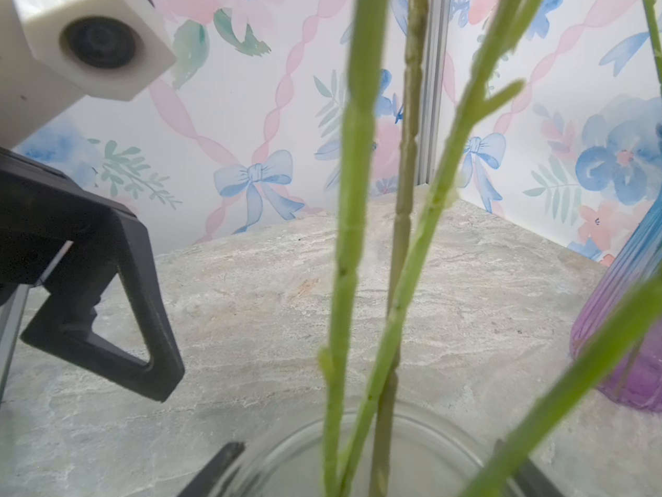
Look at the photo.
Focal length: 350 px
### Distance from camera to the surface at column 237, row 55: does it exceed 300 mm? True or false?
True.

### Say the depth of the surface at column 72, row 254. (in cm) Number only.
17.3

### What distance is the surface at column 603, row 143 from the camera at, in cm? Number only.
48.0

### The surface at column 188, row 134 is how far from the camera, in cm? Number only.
58.1

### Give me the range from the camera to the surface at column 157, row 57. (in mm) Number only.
133

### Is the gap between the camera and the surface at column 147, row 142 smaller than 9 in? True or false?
False.

